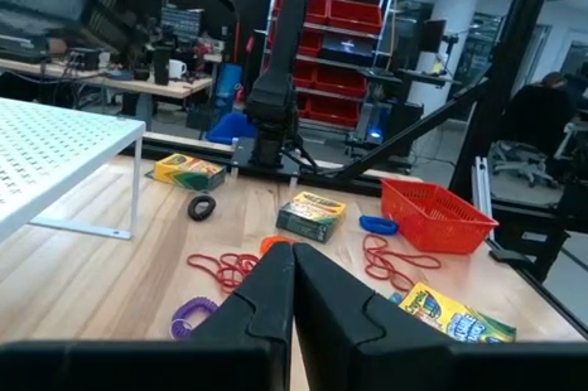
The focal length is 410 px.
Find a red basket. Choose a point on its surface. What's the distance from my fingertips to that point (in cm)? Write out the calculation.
Where the fingertips would meet: at (293, 264), depth ≈ 11.0 cm
Red basket: at (444, 226), depth ≈ 55.2 cm
Ahead = object depth − fingertip depth = 55.2 − 11.0 = 44.2 cm
Right of the fingertips ≈ 24.6 cm
Down from the fingertips ≈ 2.6 cm
Straight-line distance = √(ahead² + right² + down²) = √(44.2² + 24.6² + 2.6²) = 50.7 cm
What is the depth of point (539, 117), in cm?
349.1
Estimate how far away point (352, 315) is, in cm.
6.6
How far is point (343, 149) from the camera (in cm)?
376.5
